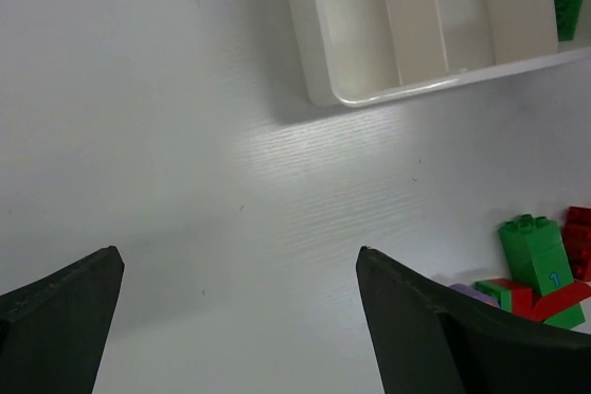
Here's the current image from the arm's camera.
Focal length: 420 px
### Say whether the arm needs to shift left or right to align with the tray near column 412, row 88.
right

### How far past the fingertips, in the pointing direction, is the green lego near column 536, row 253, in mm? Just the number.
106

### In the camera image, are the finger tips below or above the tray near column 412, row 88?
below

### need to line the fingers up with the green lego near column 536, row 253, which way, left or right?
right

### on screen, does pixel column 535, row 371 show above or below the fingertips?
below

